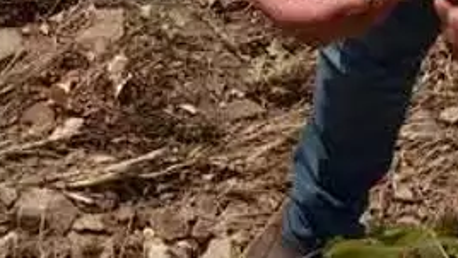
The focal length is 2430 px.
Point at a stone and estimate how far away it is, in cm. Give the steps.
Position in the image: (45, 211)
Edge pixels: (16, 205), (77, 216)
Apparent span = √((77 − 16)² + (216 − 205)²) = 62 px
Real span ≈ 6.1 cm
Depth = focal length × real span ÷ apparent span = 2430 × 6.1 ÷ 62 = 239.1 cm
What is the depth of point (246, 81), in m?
2.538
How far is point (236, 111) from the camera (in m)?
2.508
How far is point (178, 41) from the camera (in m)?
2.566
